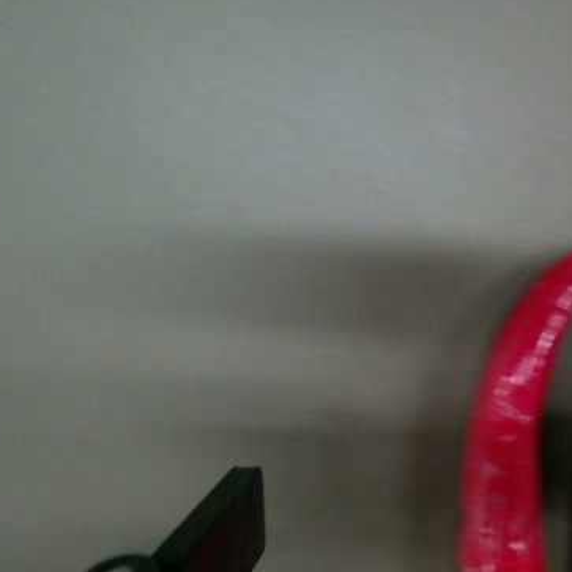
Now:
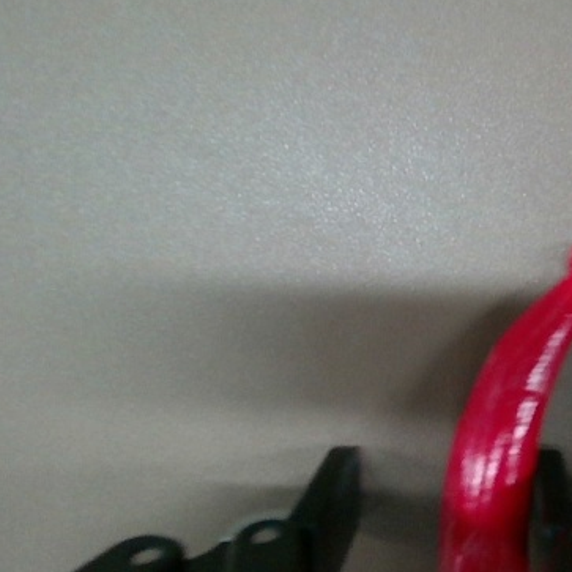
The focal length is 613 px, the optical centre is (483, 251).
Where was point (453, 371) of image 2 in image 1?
[468, 291]
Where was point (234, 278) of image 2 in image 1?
[313, 218]
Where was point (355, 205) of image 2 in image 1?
[402, 169]
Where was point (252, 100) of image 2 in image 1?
[329, 87]
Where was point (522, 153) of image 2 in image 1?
[524, 135]
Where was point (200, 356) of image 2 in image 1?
[288, 274]
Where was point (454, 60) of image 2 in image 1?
[478, 63]
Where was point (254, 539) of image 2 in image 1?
on the gripper
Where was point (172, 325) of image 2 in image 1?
[268, 251]
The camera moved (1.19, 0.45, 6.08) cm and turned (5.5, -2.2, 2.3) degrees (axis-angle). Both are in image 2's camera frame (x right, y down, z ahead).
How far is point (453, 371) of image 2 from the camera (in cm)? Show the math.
Match in image 1: (468, 291)
Lens distortion: small
Corrected for the turn = (468, 291) rotated by (-5.5, 2.2, -2.3) degrees = (494, 351)
Disparity in x = 494 - 453 = 41 px
Pixels from centre = 494 - 483 = 11 px
Depth = (focal length * move right - pixels from centre * move ahead) / disparity = (613 * 1.19 - 11 * 6.08) / 41 = (729.47 - 66.88) / 41 = 662.59 / 41 = 16.2 cm
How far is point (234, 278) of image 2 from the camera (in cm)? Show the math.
Match in image 1: (313, 218)
Lens distortion: small
Corrected for the turn = (313, 218) rotated by (-5.5, 2.2, -2.3) degrees = (338, 283)
Disparity in x = 338 - 234 = 104 px
Pixels from centre = 338 - 483 = -145 px
Depth = (focal length * move right - pixels from centre * move ahead) / disparity = (613 * 1.19 - (-145) * 6.08) / 104 = (729.47 - (-881.6)) / 104 = 1611.07 / 104 = 15.5 cm
